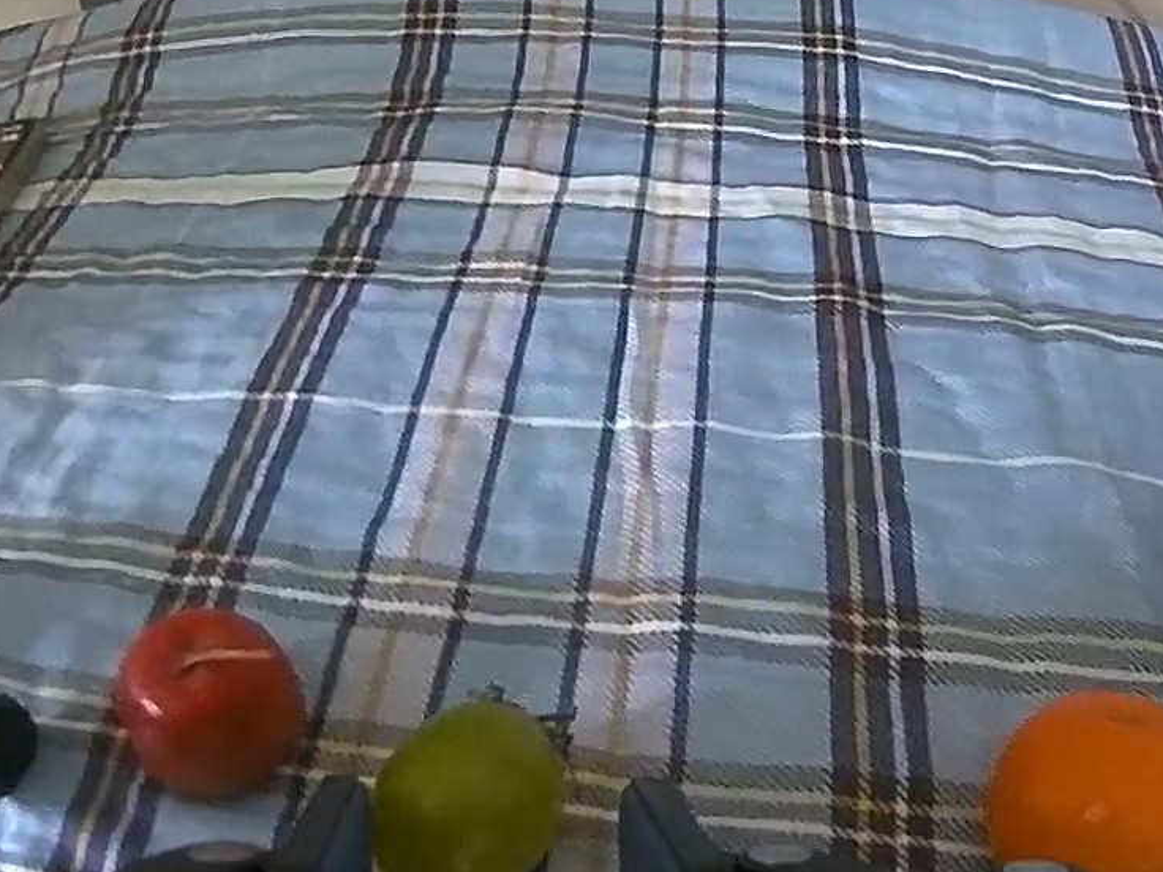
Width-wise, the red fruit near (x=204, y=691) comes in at 0.029 m.
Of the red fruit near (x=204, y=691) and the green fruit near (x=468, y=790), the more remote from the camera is the red fruit.
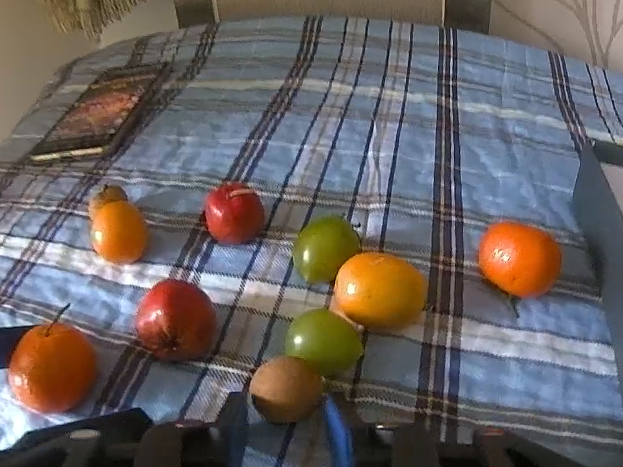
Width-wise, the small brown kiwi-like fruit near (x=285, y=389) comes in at 0.024 m.
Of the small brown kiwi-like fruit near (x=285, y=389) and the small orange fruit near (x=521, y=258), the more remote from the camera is the small orange fruit.
